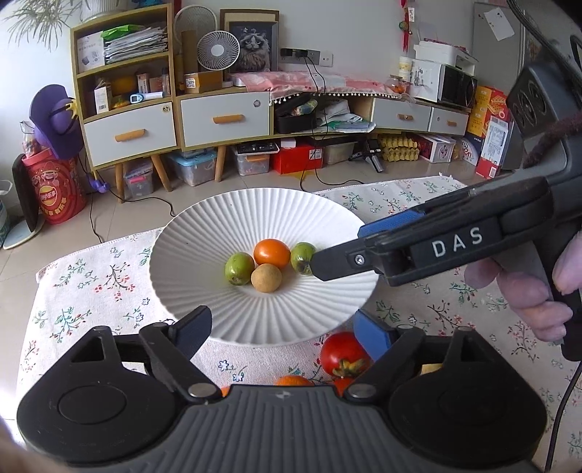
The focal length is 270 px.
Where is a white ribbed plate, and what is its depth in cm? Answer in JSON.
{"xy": [191, 251], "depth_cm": 25.4}
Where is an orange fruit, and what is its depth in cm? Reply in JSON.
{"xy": [273, 251], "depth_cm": 25.1}
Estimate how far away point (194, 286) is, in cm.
22.2
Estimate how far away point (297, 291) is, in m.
0.24
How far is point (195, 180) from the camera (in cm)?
110.7
